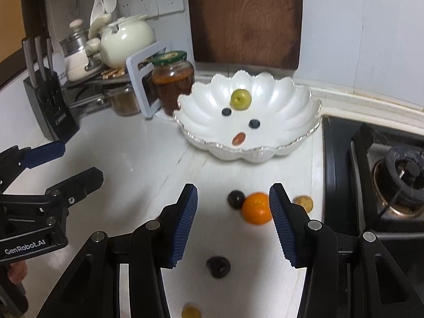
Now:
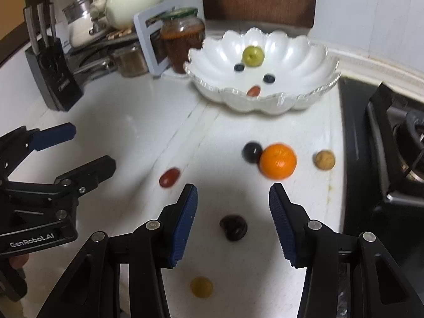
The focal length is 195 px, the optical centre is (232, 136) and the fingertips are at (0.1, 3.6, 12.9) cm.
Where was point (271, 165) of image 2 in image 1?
[251, 213]
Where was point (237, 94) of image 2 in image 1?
[221, 148]
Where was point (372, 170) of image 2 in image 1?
[351, 211]
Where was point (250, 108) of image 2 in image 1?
[234, 158]
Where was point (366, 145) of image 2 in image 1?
[346, 186]
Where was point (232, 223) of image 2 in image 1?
[217, 263]
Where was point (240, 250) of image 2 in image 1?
[225, 284]
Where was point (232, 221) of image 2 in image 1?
[217, 262]
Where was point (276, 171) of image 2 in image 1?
[256, 218]
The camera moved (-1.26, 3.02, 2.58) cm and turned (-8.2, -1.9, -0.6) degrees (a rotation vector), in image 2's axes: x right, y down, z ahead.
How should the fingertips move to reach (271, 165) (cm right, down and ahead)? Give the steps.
Same point in image 1: (251, 213)
Lens distortion: too large to triangulate
Depth by eye ≈ 21.5 cm
Right of the camera = (x − centre x) × depth / focal length = (271 − 232) × 21.5 / 195 = 4.3 cm
Down from the camera = (y − centre y) × depth / focal length = (165 − 136) × 21.5 / 195 = 3.2 cm
Offset = (right, down, depth) − fingertips = (4.3, 3.2, 21.5) − (0.1, 3.6, 12.9) = (4.2, -0.4, 8.6) cm
Would closing now pinch that exact spot? no
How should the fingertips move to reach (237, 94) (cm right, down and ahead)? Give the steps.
Same point in image 1: (221, 148)
Lens distortion: small
With the camera's turn undone = (221, 148) rotated by (8.2, 1.9, 0.6) degrees = (227, 120)
Disparity in y = 120 − 94 = 26 px
Pixels from centre = 120 − 136 = -16 px
Depth = (focal length × move down − pixels from centre × move ahead) / disparity = (195 × 3.02 − (-16) × 2.58) / 26 = (588.9 − (-41.28)) / 26 = 630.18 / 26 = 24.2 cm
Right of the camera = (x − centre x) × depth / focal length = (237 − 232) × 24.2 / 195 = 0.6 cm
Down from the camera = (y − centre y) × depth / focal length = (94 − 136) × 24.2 / 195 = -5.2 cm
Offset = (right, down, depth) − fingertips = (0.6, -5.2, 24.2) − (0.1, 3.6, 12.9) = (0.5, -8.8, 11.3) cm
Would closing now pinch that exact spot? no
